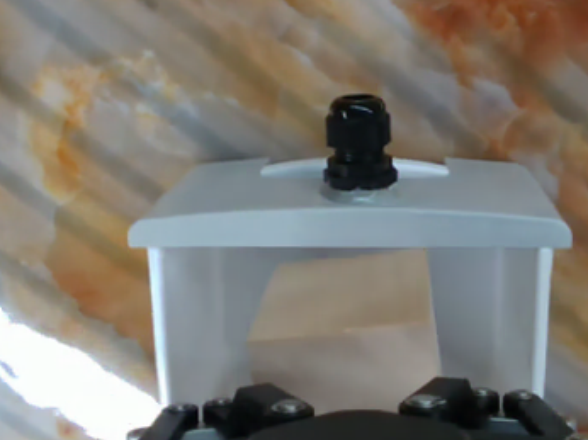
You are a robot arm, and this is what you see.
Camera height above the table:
14 in
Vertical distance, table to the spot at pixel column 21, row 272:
0 in
